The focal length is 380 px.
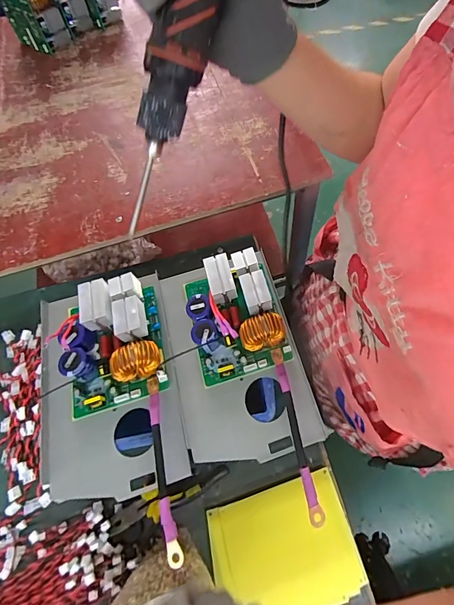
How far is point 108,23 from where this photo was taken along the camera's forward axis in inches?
34.32

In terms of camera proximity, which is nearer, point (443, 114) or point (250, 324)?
point (443, 114)

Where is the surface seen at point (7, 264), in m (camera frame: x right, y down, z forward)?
(-0.352, -0.075, 0.662)

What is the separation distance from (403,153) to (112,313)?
40.2cm

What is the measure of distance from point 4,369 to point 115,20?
33.24 inches

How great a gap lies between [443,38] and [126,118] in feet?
2.333

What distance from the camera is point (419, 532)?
1.172 metres

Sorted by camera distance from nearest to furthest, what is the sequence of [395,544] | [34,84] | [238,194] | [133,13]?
[238,194] < [34,84] < [133,13] < [395,544]

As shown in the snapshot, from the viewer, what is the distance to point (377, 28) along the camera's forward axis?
1.971 meters

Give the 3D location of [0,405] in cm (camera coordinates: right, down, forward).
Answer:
(-32.9, 13.5, 65.4)

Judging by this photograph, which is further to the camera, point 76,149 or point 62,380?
point 76,149

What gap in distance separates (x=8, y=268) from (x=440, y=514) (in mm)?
1291

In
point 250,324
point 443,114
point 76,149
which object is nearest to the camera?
point 443,114

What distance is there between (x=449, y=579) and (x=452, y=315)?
124.9 cm

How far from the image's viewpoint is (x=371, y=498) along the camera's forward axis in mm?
1237

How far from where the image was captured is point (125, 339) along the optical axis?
52.4 centimetres

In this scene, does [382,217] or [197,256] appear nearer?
[382,217]

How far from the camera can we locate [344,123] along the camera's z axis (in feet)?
1.095

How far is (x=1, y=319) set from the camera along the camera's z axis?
71.4cm

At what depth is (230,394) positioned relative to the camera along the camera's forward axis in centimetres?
54.0

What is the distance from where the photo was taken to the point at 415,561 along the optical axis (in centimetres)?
114.9

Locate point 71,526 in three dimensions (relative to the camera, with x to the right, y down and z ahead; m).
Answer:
(-0.191, 0.270, 0.589)

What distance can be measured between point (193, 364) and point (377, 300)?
0.325 metres
